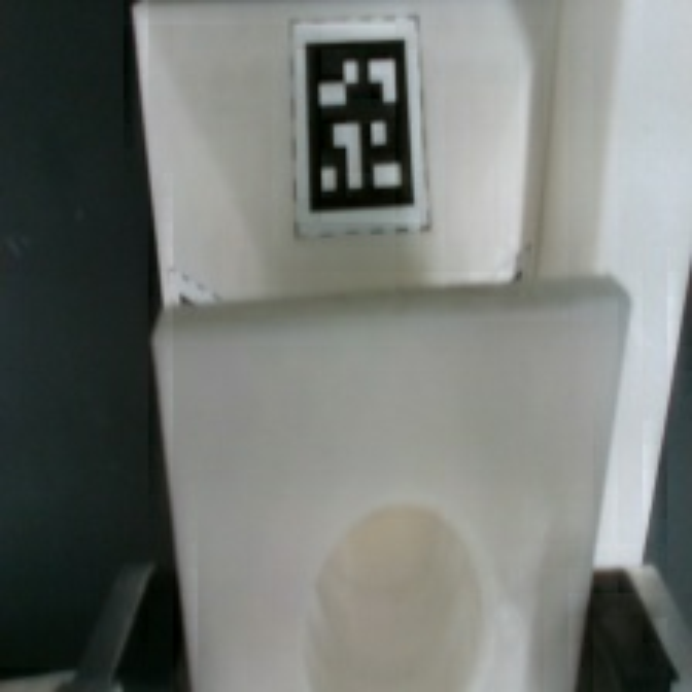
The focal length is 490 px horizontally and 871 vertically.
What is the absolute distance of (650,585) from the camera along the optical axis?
74 millimetres

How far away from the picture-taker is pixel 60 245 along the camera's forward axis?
113 mm

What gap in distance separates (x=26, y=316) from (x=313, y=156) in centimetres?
7.8

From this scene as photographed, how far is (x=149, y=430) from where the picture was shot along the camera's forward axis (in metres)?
0.13

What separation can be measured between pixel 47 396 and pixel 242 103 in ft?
0.24

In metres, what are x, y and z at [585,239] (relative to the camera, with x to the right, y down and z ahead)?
(0.046, -0.011, 0.096)

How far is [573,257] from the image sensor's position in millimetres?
100

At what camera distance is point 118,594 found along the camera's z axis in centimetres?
7.5

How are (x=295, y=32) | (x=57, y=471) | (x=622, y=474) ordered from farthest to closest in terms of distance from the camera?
(x=57, y=471)
(x=622, y=474)
(x=295, y=32)

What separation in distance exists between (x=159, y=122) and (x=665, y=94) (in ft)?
0.30

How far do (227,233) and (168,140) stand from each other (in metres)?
0.01

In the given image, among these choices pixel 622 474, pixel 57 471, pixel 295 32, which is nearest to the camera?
pixel 295 32

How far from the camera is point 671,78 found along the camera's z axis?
8.6cm

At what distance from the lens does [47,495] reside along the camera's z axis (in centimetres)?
12.8

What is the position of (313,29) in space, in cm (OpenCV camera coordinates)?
(-0.7, -3.1, 8.5)

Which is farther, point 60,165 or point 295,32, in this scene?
point 60,165

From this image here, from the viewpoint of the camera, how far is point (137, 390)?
0.407ft

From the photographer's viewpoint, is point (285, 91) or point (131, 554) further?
point (131, 554)

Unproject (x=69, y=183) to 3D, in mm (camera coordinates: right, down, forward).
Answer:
(-63, -20, 110)

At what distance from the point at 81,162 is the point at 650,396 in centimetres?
12.6

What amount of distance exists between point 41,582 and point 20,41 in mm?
81

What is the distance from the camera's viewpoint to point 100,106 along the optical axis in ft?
0.35
